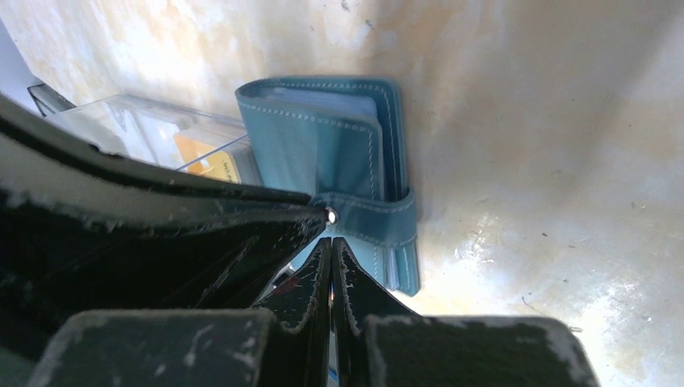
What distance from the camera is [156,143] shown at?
24.7cm

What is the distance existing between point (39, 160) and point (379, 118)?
3.67 inches

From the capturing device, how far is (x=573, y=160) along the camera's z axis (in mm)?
95

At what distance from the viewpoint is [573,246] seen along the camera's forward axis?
0.11 m

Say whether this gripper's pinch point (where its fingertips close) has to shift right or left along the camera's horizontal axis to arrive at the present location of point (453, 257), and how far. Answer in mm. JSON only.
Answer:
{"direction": "right", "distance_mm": 49}

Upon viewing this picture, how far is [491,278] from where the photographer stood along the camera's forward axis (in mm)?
135

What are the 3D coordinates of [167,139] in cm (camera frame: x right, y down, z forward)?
(-11.6, -3.8, 23.1)

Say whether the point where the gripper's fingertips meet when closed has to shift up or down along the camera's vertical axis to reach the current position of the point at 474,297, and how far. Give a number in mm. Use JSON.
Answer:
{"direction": "down", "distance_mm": 23}

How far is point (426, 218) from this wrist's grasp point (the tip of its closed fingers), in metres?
0.04

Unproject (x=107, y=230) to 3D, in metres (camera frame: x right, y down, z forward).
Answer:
(-0.047, 0.007, 0.069)

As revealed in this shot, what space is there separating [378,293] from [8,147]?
0.08 m

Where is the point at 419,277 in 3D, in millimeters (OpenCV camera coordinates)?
(36, 38, 162)

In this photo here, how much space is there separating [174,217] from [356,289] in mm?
49

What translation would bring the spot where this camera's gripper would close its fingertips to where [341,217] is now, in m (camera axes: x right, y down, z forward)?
(0.004, -0.012, -0.005)

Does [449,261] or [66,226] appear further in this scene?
[449,261]

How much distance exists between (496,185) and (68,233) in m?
0.11

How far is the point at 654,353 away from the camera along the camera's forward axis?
108 mm

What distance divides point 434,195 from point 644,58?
0.234ft

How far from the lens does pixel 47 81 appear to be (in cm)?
42.7

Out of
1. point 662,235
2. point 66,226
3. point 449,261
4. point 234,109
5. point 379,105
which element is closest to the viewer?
point 66,226

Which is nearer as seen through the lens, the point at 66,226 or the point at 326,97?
the point at 66,226

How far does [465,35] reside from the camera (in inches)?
3.80

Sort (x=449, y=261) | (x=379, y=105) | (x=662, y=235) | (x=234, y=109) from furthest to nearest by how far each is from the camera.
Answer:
(x=234, y=109)
(x=449, y=261)
(x=379, y=105)
(x=662, y=235)

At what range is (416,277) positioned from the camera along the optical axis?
15.9 centimetres

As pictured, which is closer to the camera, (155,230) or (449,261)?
(155,230)

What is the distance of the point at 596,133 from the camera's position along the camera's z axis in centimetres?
8.8

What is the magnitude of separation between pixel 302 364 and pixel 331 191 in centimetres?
9.7
